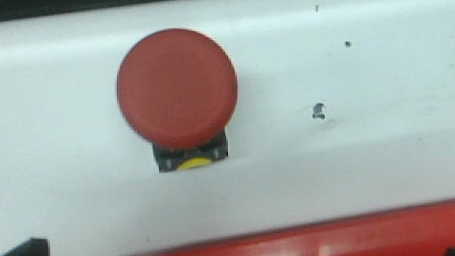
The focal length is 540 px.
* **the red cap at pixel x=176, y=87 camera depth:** 180 mm.
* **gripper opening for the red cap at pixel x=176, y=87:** 39 mm.
